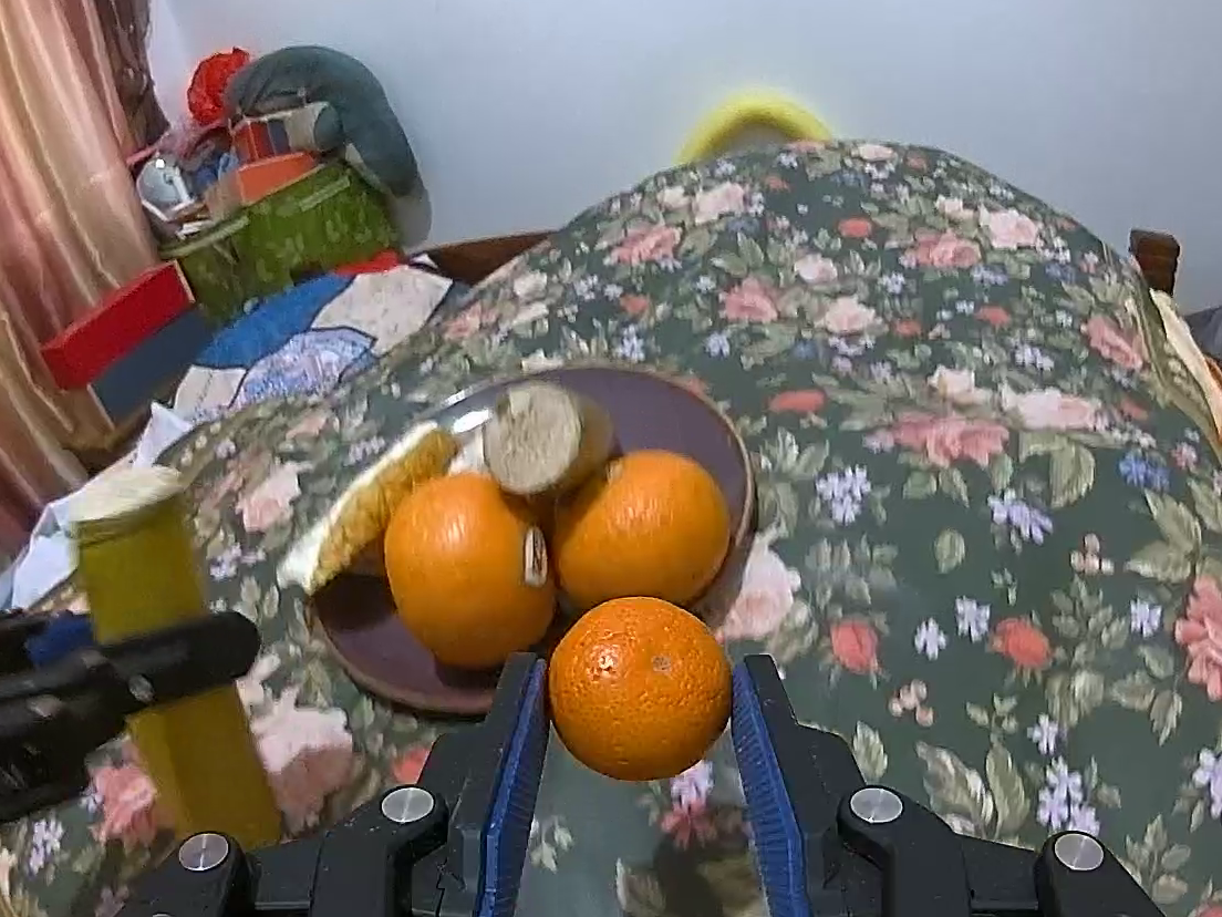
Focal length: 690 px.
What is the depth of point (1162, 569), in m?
0.212
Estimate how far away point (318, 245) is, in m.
1.454
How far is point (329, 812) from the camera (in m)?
0.203
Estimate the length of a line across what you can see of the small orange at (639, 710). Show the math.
Actual size ≈ 3.3 cm
Edges: (639, 597), (639, 780)
Size in pixels = 780 - 597 = 183 px
